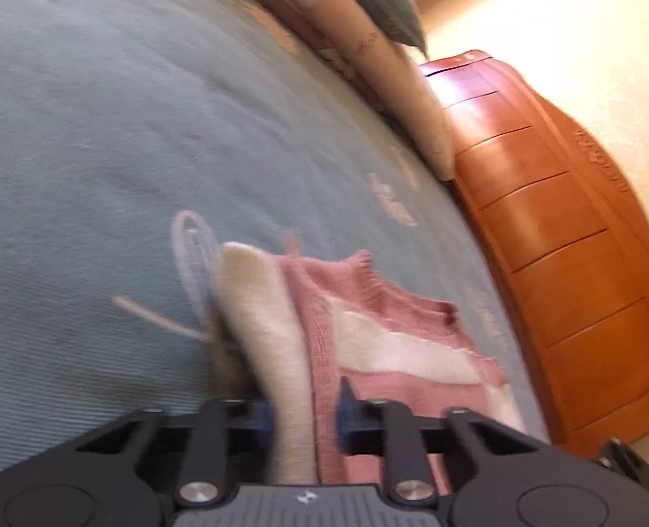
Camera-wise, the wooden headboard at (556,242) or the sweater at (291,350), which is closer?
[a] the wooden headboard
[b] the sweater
[b]
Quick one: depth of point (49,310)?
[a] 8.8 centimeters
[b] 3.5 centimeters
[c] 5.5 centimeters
[a]
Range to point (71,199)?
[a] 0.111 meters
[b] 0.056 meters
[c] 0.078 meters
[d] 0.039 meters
[a]
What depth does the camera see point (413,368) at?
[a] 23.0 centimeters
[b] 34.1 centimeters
[a]
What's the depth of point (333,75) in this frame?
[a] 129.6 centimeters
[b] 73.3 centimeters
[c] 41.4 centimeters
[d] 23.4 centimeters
[b]
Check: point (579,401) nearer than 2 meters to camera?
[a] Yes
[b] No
[a]
